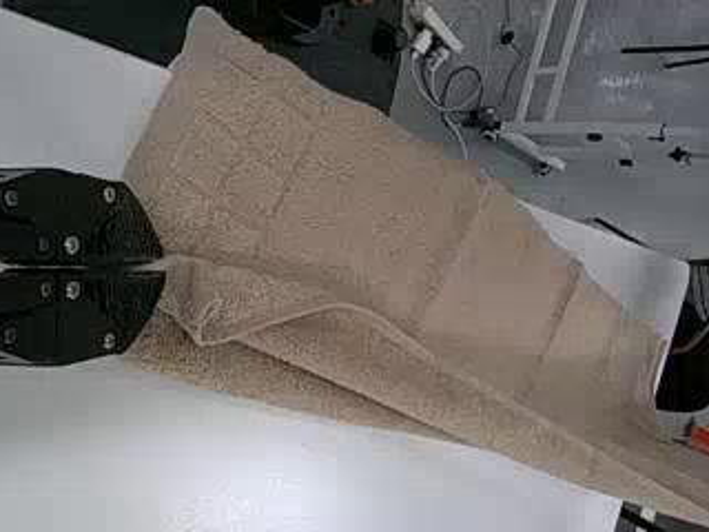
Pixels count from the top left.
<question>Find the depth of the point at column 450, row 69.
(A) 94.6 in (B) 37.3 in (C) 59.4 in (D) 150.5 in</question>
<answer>C</answer>
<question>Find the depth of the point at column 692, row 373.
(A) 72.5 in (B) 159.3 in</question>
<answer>A</answer>
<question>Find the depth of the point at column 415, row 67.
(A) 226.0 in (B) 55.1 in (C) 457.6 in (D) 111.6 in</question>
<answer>B</answer>
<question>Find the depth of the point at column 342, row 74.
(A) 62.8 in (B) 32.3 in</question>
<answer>B</answer>
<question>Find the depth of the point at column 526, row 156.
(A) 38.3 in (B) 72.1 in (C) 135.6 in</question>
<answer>B</answer>
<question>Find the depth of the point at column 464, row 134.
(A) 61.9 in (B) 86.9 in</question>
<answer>A</answer>
